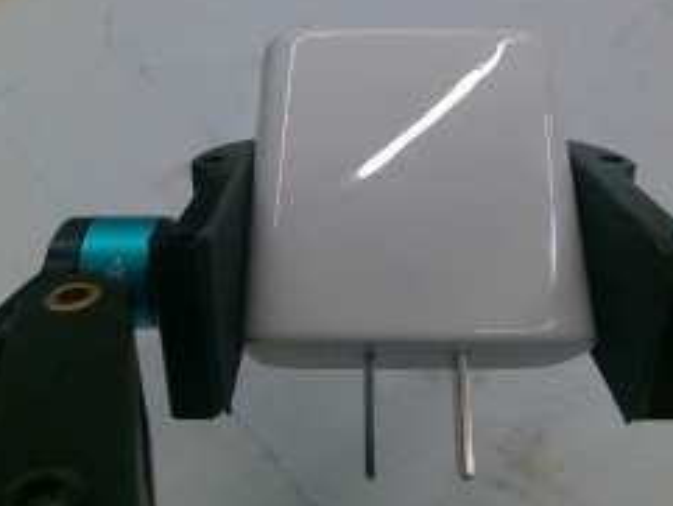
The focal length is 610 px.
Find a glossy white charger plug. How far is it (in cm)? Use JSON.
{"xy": [420, 269], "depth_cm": 8.9}
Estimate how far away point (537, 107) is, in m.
0.10
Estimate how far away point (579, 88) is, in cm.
21.4
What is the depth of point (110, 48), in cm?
23.8
